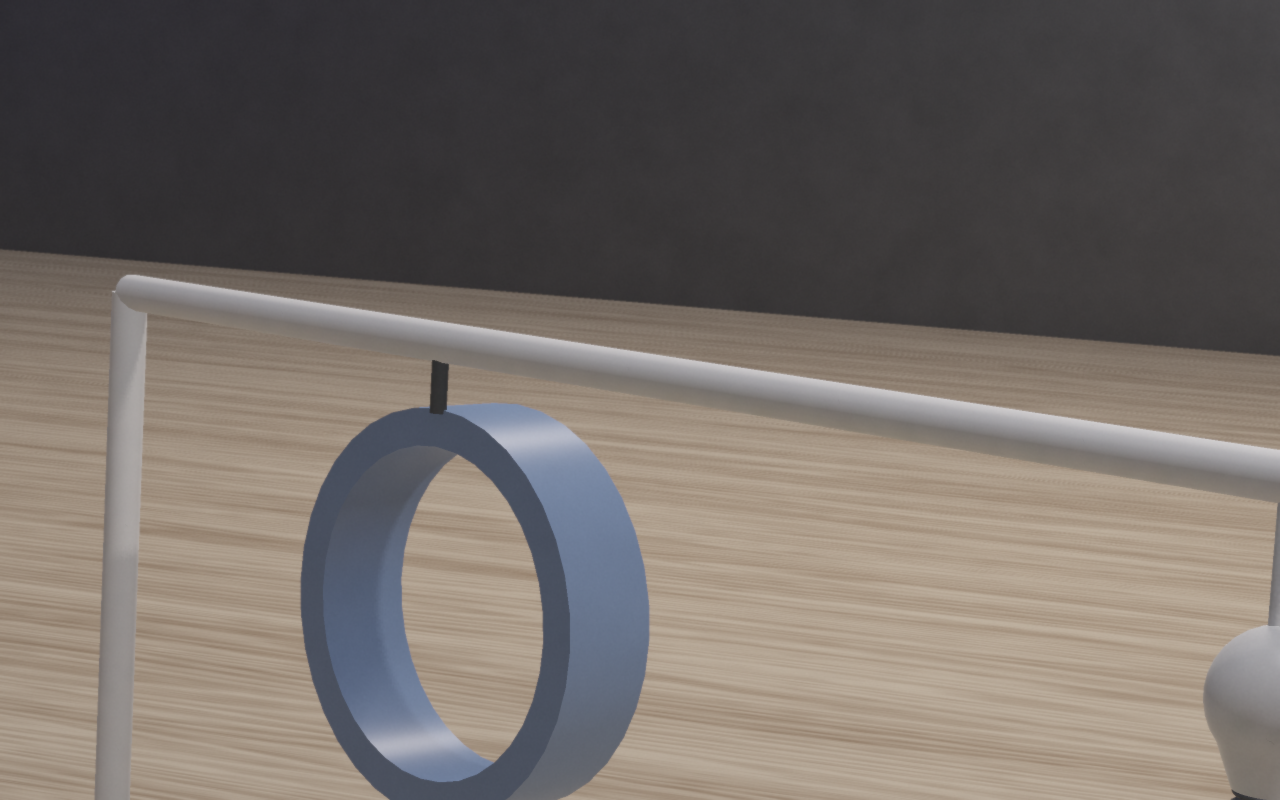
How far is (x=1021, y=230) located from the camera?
3.46 meters

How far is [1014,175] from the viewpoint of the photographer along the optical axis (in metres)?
3.46

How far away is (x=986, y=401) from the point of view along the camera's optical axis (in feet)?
8.89

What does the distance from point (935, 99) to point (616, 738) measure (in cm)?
289.8

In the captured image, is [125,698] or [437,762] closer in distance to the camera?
[437,762]

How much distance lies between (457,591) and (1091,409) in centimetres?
122.0

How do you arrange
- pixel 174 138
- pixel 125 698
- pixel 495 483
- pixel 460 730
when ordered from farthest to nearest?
pixel 174 138, pixel 460 730, pixel 125 698, pixel 495 483

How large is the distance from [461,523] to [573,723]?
1.20 metres

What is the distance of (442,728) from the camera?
2.247ft

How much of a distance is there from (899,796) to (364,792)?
0.720 feet

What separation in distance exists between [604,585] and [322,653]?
0.09m

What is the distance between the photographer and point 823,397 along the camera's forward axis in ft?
1.83

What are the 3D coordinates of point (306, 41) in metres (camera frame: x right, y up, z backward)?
(-0.433, 0.465, -3.755)

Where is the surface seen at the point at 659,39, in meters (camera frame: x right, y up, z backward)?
(0.024, 0.448, -3.593)

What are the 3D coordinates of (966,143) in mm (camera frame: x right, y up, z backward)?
(392, 308, -3475)

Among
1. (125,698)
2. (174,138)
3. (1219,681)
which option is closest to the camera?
(1219,681)

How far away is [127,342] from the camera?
0.73 meters

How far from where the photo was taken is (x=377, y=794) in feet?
3.75

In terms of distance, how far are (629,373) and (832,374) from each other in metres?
2.29

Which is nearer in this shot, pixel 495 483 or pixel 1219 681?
pixel 1219 681

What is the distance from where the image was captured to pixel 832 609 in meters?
1.60

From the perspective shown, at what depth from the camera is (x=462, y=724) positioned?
1272mm

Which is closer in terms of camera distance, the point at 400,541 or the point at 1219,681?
the point at 1219,681
